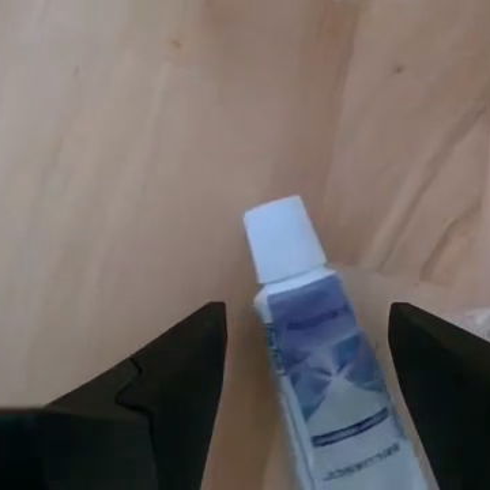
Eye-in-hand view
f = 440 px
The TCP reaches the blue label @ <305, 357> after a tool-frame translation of 0.002 m left, 0.002 m down and 0.011 m back.
